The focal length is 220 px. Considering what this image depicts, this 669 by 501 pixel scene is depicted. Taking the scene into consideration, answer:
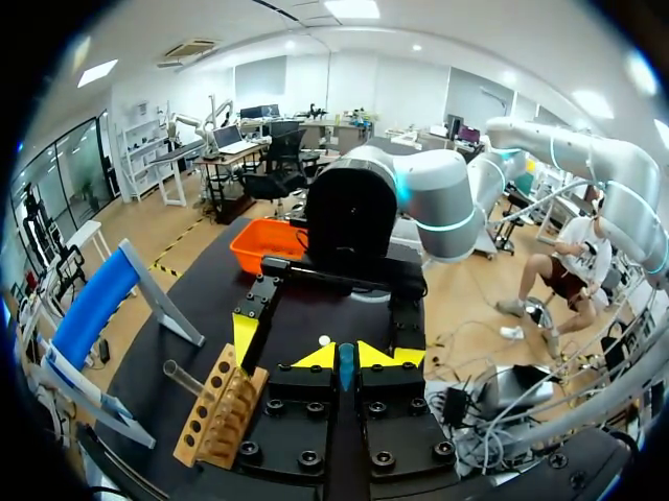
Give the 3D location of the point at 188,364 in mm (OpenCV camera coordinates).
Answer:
(-339, 224, 353)

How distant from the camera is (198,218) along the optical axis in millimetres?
2185

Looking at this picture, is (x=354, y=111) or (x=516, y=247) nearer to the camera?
(x=516, y=247)

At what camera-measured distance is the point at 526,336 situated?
1.27 metres

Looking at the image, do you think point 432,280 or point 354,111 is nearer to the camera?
point 432,280

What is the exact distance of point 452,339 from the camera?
50.98 inches

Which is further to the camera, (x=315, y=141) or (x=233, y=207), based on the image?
(x=315, y=141)

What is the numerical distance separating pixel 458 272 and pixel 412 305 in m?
1.89

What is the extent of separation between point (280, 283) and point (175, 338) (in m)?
0.46

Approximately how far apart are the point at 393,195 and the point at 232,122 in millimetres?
3353

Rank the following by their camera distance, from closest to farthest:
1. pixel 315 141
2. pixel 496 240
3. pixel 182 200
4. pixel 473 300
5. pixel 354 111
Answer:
pixel 473 300 < pixel 496 240 < pixel 182 200 < pixel 354 111 < pixel 315 141

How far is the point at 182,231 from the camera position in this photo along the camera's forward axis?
2.00 meters

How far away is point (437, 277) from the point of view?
174.1 centimetres

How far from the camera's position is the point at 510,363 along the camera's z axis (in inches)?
43.84

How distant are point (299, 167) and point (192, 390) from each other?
6.333ft

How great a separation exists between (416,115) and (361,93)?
1276mm

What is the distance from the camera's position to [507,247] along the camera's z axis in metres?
2.13

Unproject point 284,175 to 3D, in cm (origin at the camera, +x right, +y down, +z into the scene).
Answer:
(-50.7, -71.9, 172.2)

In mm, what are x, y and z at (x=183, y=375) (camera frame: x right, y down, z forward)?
(-192, 136, 186)

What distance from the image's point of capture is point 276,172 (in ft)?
5.49

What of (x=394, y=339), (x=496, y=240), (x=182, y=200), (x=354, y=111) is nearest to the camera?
(x=394, y=339)

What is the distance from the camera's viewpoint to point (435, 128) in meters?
3.73

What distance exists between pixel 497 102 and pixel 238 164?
210.52 inches
